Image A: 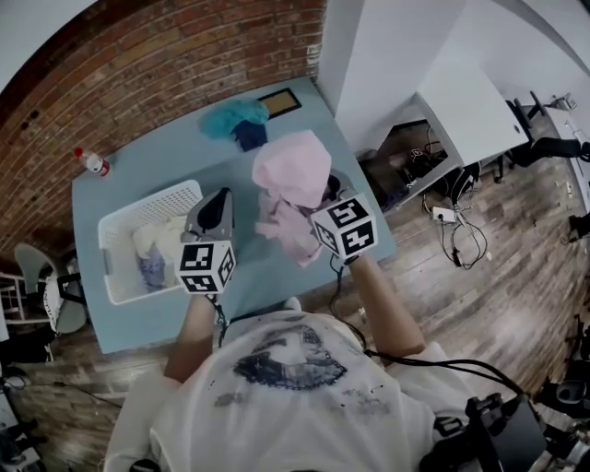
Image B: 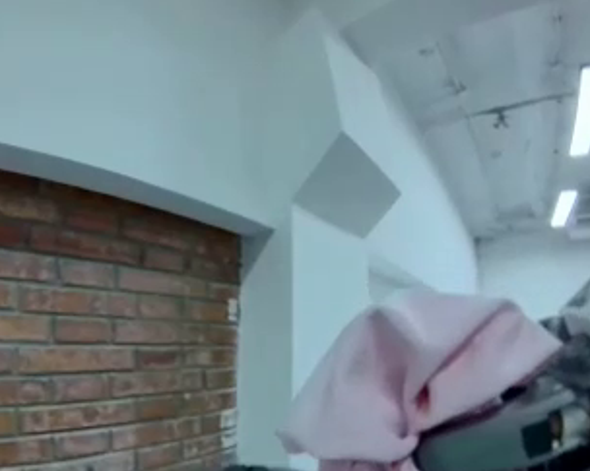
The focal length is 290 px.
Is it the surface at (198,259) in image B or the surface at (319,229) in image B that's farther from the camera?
the surface at (319,229) in image B

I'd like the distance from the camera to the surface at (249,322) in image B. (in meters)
0.759 meters

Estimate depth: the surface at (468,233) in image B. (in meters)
4.409 meters

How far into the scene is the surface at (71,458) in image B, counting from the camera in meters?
0.343 meters

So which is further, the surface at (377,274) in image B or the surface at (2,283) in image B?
the surface at (377,274) in image B

